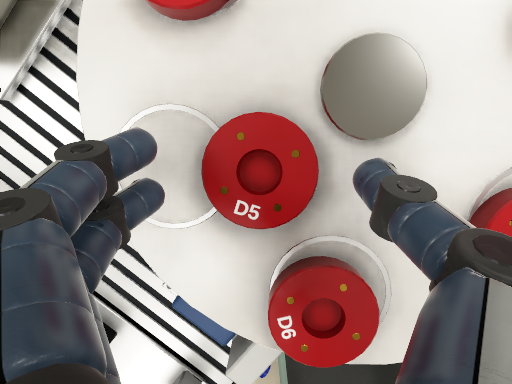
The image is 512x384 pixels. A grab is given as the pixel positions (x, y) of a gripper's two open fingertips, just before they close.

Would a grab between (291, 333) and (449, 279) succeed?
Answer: No

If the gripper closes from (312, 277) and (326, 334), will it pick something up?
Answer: No

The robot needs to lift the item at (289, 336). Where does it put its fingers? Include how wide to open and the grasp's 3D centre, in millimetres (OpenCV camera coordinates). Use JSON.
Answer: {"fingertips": [[250, 324], [392, 287]], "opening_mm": 78, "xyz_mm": [34, 61, 160]}

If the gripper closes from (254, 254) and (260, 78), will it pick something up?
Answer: Yes

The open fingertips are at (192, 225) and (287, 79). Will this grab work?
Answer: Yes

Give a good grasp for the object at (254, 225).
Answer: [[192, 132], [327, 207]]

